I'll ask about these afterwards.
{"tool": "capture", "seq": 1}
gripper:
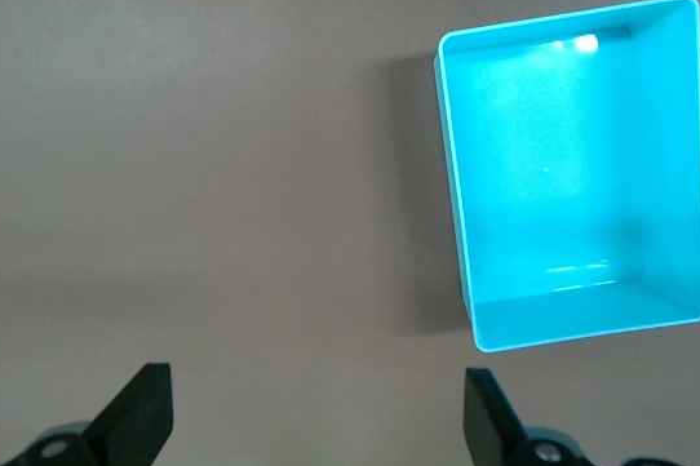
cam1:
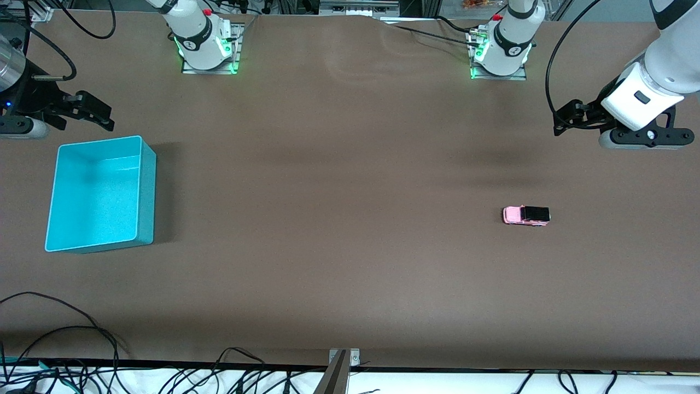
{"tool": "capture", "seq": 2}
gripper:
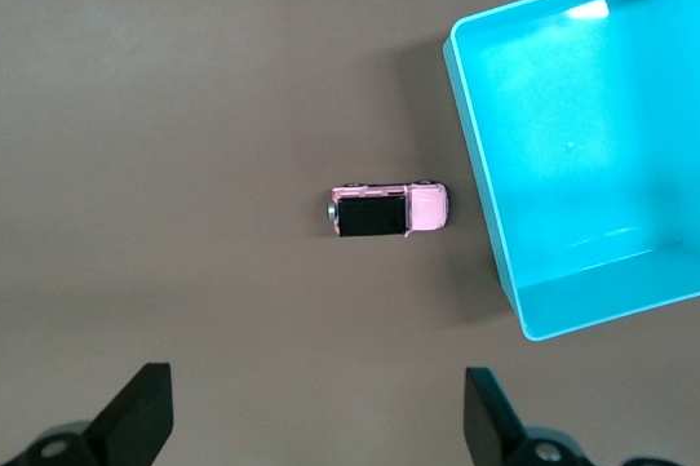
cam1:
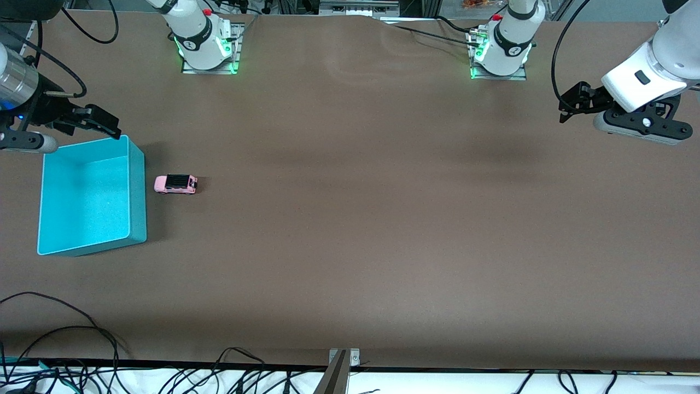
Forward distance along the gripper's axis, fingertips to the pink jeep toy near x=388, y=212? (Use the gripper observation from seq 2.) Approximately 36.8 cm.
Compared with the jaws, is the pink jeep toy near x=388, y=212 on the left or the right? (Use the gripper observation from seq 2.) Right.
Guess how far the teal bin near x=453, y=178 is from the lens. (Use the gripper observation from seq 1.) Approximately 51.6 cm.
